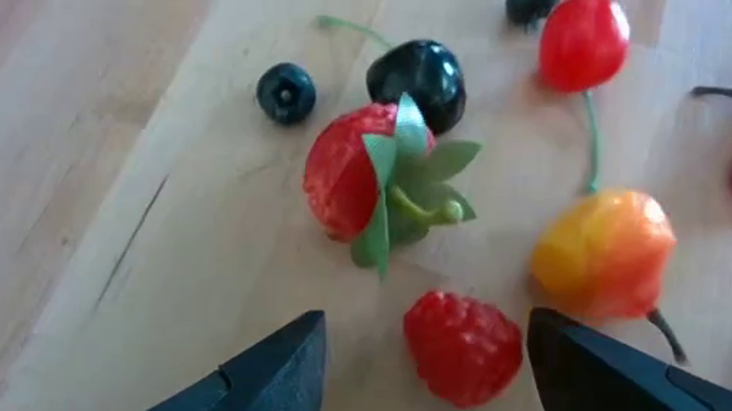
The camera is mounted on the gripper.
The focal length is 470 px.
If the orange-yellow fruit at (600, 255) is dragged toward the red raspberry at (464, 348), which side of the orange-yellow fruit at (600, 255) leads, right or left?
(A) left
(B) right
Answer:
A
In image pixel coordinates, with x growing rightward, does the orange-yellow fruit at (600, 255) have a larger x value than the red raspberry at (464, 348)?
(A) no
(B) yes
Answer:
B
